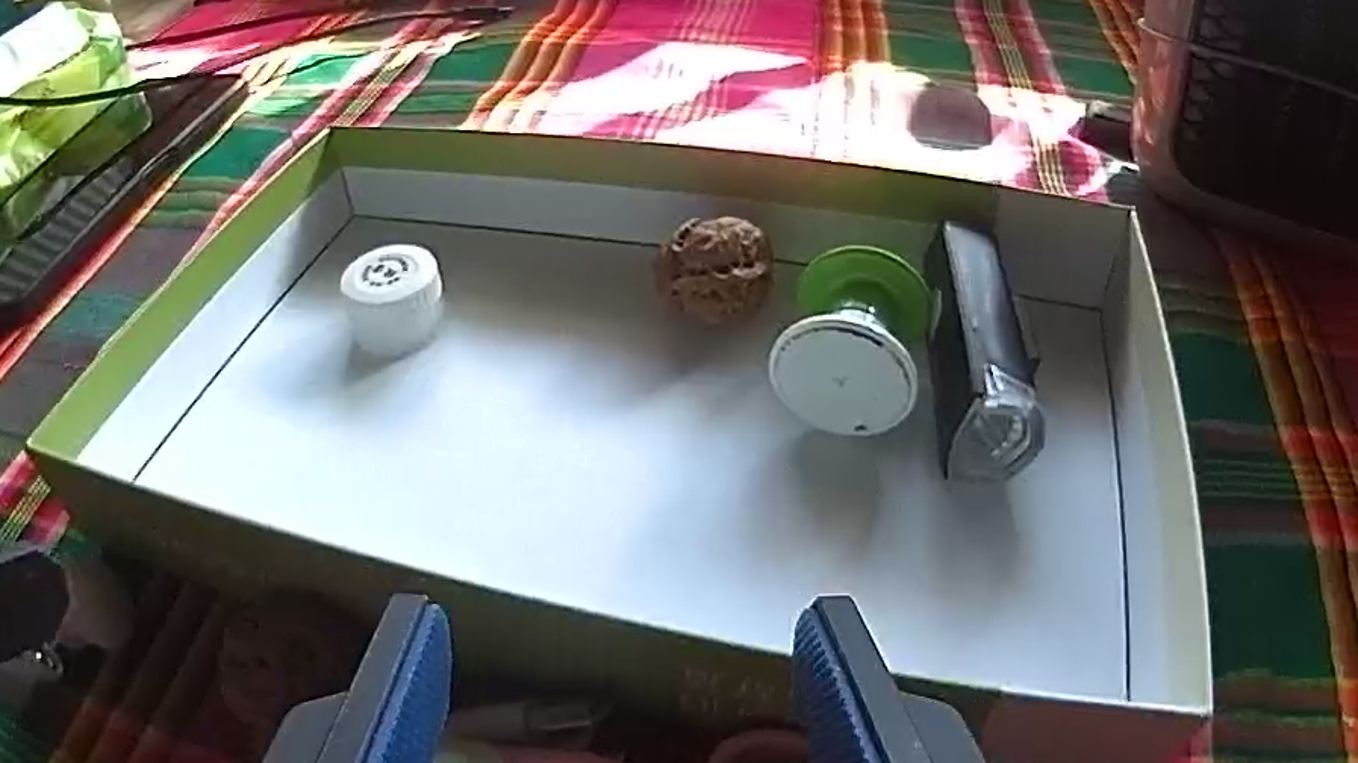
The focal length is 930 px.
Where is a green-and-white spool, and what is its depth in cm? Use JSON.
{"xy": [851, 341], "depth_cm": 19.2}
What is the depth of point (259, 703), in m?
0.156
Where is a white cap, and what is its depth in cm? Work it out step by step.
Pixel: (389, 300)
Opposite edges: (344, 311), (442, 292)
Size in pixels = √((442 − 344)² + (311 − 292)²) = 100 px
Actual size ≈ 2.6 cm
Distance from the camera = focal length × actual size ÷ size in pixels = 930 × 2.6 ÷ 100 = 24.2 cm
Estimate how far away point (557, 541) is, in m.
0.198
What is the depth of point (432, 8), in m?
0.444
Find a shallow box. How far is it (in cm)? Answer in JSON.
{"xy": [1166, 432], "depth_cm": 16.6}
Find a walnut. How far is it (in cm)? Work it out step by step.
Pixel: (715, 270)
Opposite edges: (656, 270), (771, 270)
Size in pixels = 771 − 656 = 115 px
Actual size ≈ 2.9 cm
Distance from the camera = focal length × actual size ÷ size in pixels = 930 × 2.9 ÷ 115 = 23.5 cm
